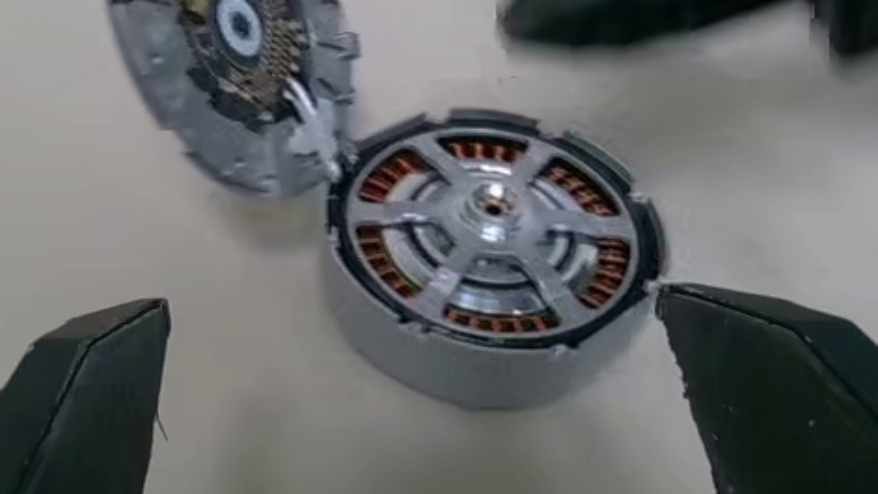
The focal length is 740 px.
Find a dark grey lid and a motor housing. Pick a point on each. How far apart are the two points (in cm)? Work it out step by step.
Dark grey lid: pixel (230, 12), depth ≈ 17.3 cm
Motor housing: pixel (379, 329), depth ≈ 16.5 cm
Difference in the image plane ≈ 8.1 cm
Depth difference = 17.3 - 16.5 = 0.8 cm
Straight-line distance = √(difference in the image plane² + depth difference²) = √(8.1² + 0.8²) = 8.1 cm
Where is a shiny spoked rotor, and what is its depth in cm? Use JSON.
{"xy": [491, 219], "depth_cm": 18.0}
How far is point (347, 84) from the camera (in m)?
0.201
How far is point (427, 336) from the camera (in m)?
0.158
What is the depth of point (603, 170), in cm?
19.3
